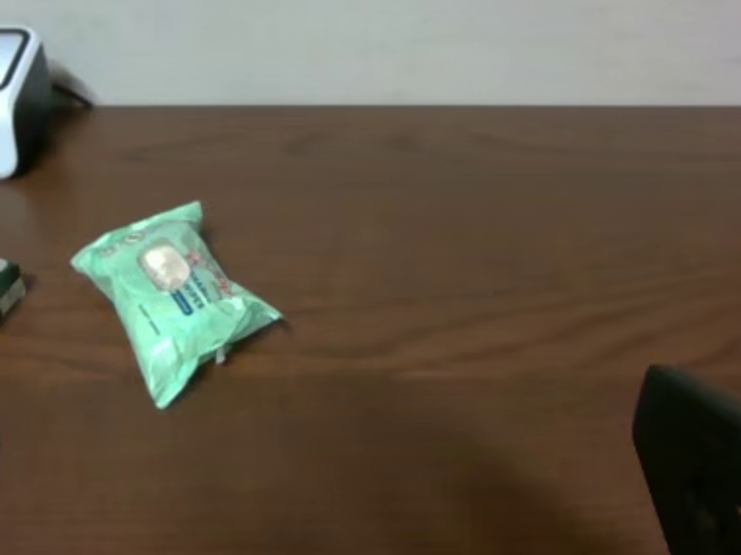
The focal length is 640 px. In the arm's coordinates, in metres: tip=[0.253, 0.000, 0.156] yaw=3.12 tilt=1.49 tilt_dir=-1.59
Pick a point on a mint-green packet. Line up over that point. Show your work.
Mint-green packet: at (186, 310)
Where the gripper would land: below the picture
Gap right in the picture ≈ -0.059 m
Gap up in the picture ≈ 0.182 m
Picture right, in the arm's axes = (cos(yaw), sin(yaw)) = (cos(3.12), sin(3.12)) = (-1.000, 0.022)
Picture up, in the arm's axes = (-sin(yaw), cos(yaw)) = (-0.022, -1.000)
Move = gap right × picture right + gap up × picture up = -0.059 × (-1.000, 0.022) + 0.182 × (-0.022, -1.000) = (0.055, -0.183) m
Goal = tip + move = (0.253, 0.000) + (0.055, -0.183) = (0.308, -0.183) m
Length of the move = √(0.055² + (-0.183)²) = 0.191 m
Lined up before moving (within 0.02 m)? 0.191 ≥ 0.02, so no
